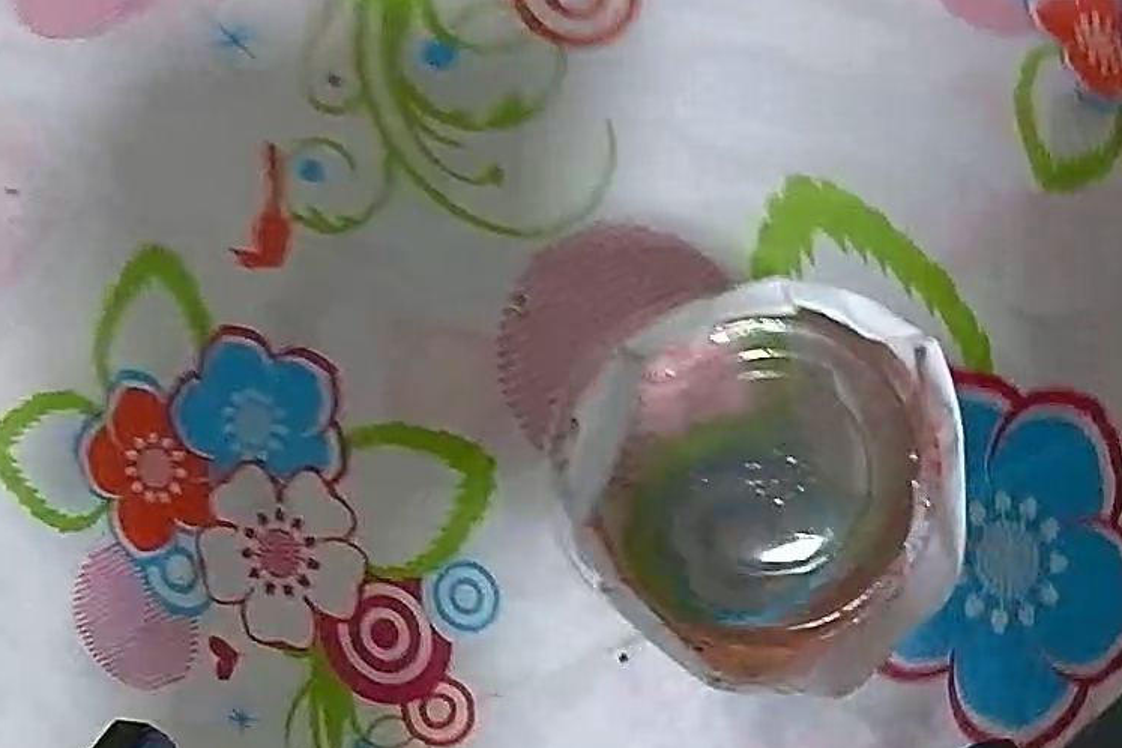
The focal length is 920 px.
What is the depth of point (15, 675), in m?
0.21
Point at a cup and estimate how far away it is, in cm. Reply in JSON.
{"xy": [765, 497], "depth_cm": 13.1}
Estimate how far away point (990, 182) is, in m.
0.20
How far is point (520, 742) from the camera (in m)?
0.21
